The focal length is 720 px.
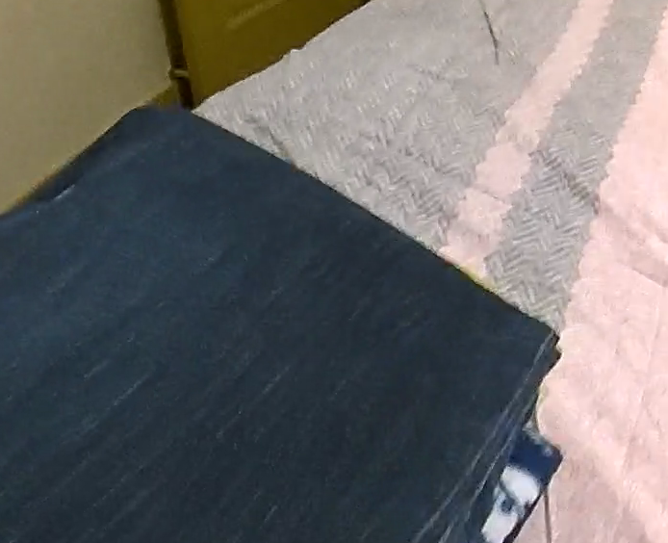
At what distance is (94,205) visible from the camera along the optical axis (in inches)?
10.41

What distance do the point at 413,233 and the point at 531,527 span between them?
9.05 inches

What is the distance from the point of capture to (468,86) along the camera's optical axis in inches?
26.05

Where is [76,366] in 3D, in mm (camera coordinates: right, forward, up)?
(-80, 212, -28)

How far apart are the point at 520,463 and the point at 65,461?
0.775 ft

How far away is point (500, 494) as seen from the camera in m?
0.33

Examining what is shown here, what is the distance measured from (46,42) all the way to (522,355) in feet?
4.26

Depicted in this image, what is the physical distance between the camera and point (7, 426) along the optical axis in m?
0.19

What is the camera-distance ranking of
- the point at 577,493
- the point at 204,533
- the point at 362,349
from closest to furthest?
the point at 204,533 < the point at 362,349 < the point at 577,493

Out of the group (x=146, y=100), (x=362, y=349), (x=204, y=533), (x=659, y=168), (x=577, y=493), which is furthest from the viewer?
(x=146, y=100)

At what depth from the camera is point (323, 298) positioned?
0.25 meters

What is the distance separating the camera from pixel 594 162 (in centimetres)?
59.4

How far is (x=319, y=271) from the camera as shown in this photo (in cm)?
26.0

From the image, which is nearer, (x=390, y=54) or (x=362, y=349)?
(x=362, y=349)

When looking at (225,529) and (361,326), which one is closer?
(225,529)

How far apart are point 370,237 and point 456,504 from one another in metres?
0.12

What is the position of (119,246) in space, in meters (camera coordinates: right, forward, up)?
(-0.076, 0.250, 0.010)

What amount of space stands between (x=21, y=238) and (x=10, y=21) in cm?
115.0

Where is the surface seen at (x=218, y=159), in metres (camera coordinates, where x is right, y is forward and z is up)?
(-0.046, 0.293, 0.047)

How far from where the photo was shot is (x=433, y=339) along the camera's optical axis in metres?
0.25

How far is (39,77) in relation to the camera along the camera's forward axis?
1.31 meters

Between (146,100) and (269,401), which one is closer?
(269,401)

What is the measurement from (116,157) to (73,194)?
2.7 cm
